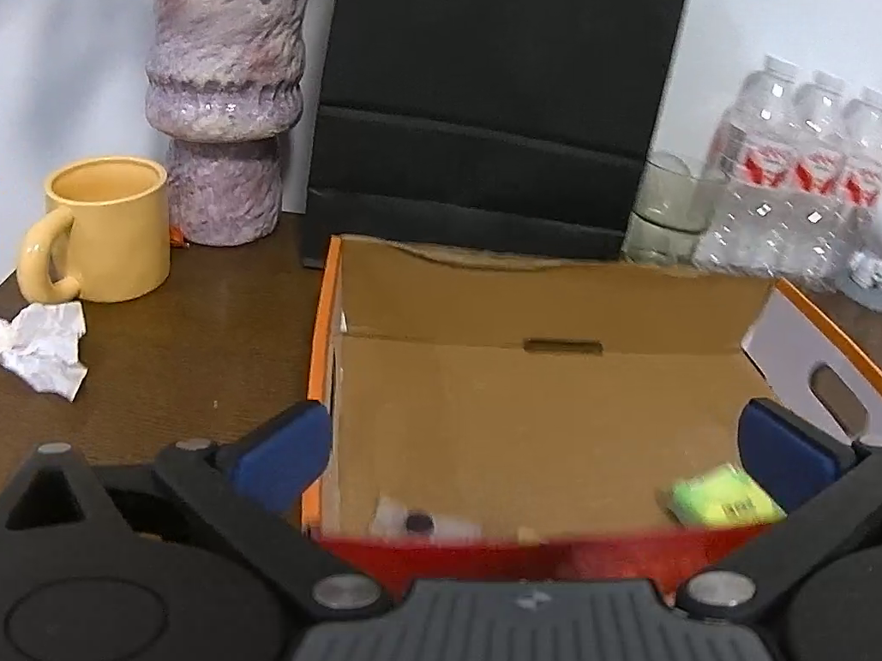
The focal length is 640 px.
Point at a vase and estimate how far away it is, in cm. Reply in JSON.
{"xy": [227, 58], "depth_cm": 40.1}
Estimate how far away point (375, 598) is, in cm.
5.8
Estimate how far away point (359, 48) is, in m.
0.426
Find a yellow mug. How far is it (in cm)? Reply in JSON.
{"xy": [103, 232], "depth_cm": 35.0}
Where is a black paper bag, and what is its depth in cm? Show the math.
Location: (503, 31)
Edges: (327, 47), (657, 115)
Size in the image = √((657 - 327)² + (115 - 47)²) = 337 px
Real size ≈ 24.7 cm
Distance = focal length · real size / size in the image = 640 · 24.7 / 337 = 46.9 cm
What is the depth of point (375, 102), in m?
0.444
